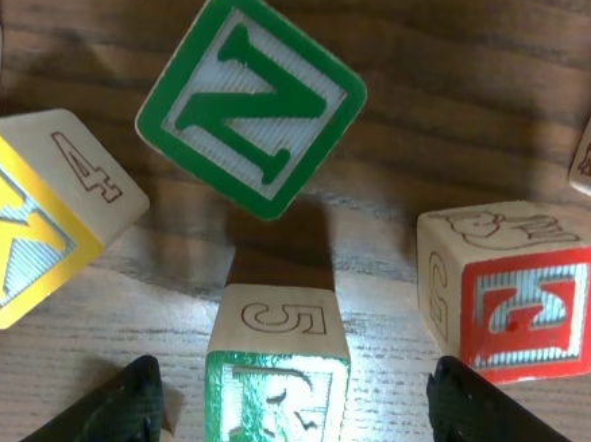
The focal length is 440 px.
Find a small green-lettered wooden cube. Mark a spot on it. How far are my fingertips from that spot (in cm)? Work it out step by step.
Where the fingertips would meet: pixel (287, 381), depth ≈ 9.5 cm
Small green-lettered wooden cube: pixel (278, 348), depth ≈ 9.1 cm
Ahead = object depth − fingertip depth = 9.1 − 9.5 = -0.4 cm
Right of the fingertips ≈ -0.2 cm
Down from the fingertips ≈ -0.9 cm
Straight-line distance = √(ahead² + right² + down²) = √((-0.4)² + (-0.2)² + (-0.9)²) = 1.0 cm
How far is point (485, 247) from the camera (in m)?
0.088
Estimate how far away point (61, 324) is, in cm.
12.1
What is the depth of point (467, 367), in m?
0.086
